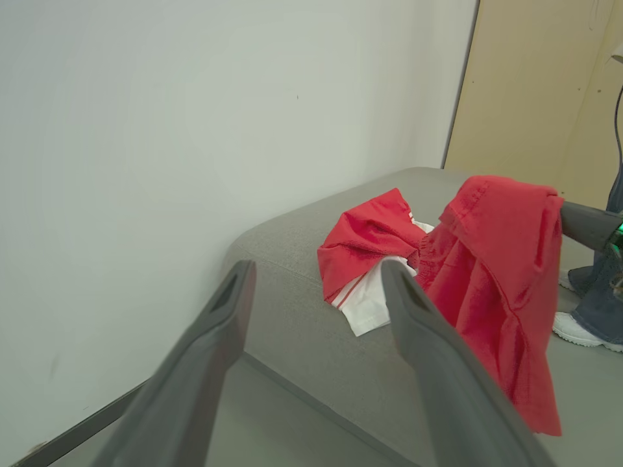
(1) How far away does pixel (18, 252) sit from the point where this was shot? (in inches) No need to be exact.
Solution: About 16 in.
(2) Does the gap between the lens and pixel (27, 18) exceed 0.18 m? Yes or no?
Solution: Yes
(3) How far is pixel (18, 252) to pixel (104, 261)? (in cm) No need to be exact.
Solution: roughly 11 cm
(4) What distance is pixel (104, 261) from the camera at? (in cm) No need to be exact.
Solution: Depth: 50 cm.
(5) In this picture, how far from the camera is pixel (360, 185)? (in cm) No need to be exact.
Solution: Maybe 99 cm.
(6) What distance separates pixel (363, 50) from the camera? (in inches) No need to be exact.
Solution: It's 33 in away.
